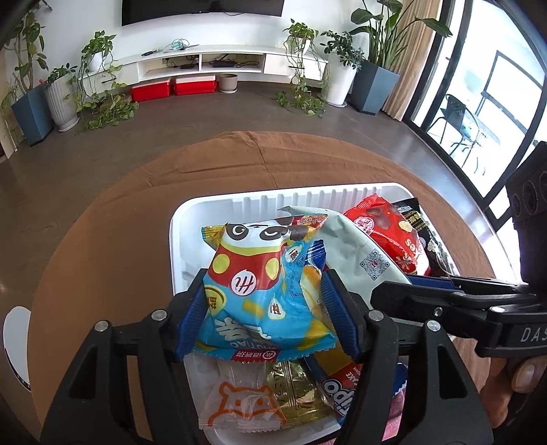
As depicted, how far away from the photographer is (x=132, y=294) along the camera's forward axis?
140 millimetres

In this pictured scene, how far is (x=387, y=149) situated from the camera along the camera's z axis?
149.2cm

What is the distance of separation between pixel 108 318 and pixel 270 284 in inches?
5.71

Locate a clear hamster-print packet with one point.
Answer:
(243, 400)

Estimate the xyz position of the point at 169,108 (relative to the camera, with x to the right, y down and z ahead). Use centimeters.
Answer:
(-75.0, -85.1, 131.6)

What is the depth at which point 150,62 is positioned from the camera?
1.198 m

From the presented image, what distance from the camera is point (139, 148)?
3.308ft

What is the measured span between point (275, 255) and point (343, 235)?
0.061m

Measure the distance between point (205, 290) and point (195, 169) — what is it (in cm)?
17.5

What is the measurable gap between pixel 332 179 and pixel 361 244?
0.458ft

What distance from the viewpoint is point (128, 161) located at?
933 mm

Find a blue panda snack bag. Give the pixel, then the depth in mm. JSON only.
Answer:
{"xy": [259, 281], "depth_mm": 91}

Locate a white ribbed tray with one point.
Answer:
(238, 204)

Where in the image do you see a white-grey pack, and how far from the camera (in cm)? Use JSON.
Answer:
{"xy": [356, 253], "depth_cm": 13.0}

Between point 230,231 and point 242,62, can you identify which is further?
point 242,62

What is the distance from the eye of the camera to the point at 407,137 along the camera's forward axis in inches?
72.69

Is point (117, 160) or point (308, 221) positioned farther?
point (117, 160)

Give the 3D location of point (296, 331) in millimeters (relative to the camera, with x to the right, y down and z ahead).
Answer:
(13, 50, 85)

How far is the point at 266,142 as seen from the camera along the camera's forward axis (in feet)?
0.913

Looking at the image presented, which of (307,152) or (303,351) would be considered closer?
(303,351)

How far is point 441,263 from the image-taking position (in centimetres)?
15.2
